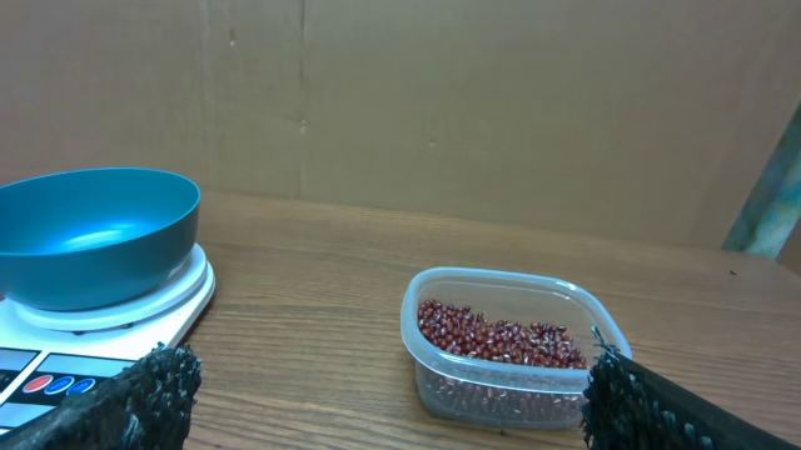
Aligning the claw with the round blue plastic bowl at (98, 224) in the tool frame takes 30.1 cm to the left and 9.7 cm down.
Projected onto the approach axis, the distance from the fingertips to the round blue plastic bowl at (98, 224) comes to 29.2 cm.
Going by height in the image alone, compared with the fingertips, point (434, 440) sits lower.
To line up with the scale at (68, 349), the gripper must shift left.
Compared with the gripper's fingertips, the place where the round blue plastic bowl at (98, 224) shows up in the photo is higher.
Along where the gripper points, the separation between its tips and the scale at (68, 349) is 15.6 cm.
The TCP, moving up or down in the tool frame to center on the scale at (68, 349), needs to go 13.6 cm down.
